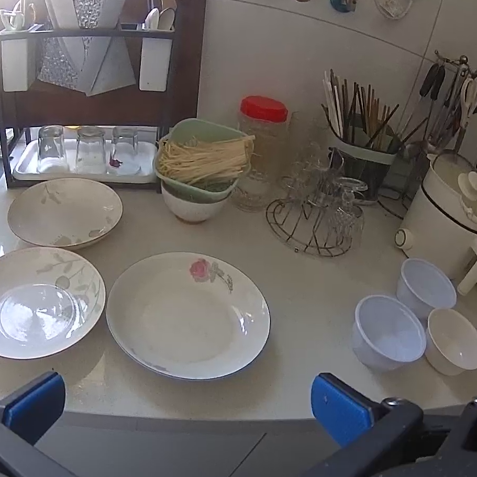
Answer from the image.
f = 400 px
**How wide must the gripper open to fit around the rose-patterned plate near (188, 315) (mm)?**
about 197 mm

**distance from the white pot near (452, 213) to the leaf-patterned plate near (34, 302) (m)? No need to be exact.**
about 0.67 m

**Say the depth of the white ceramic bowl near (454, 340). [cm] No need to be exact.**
about 53 cm

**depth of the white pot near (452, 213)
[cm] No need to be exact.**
about 56 cm

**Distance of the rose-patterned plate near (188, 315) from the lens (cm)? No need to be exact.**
about 50 cm

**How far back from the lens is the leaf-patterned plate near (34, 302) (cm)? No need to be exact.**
about 48 cm

